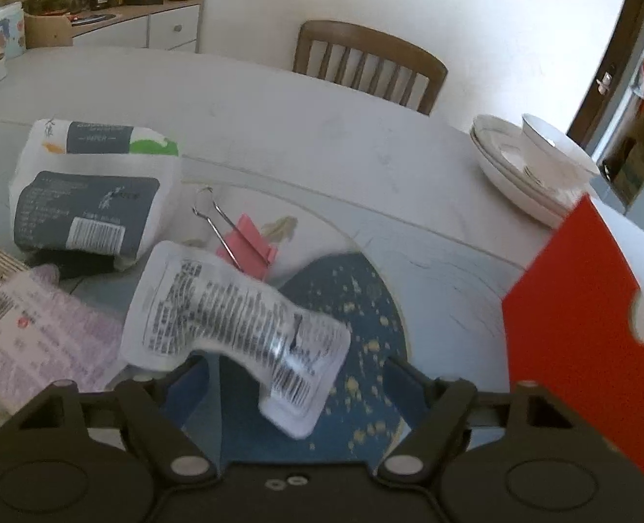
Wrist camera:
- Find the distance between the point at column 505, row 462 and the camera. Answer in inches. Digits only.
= 2
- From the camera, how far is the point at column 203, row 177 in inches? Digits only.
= 11
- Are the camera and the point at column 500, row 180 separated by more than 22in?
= no
